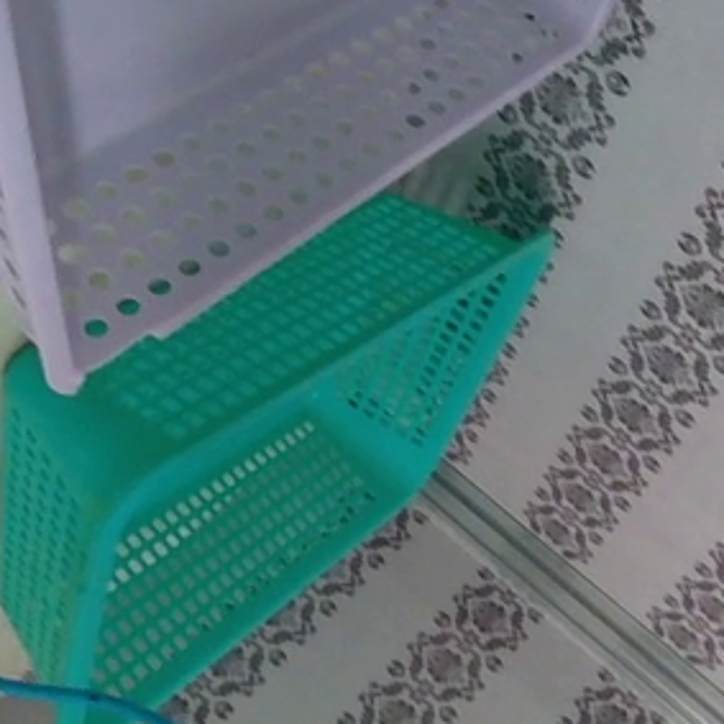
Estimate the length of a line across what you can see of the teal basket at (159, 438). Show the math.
Actual size: about 33.2 cm
Opposite edges: (1, 602), (465, 223)
Size in the image = sqrt((465 - 1)^2 + (602 - 223)^2) = 599 px
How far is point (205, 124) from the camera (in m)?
0.409
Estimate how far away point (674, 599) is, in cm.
80.1
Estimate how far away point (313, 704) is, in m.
0.800
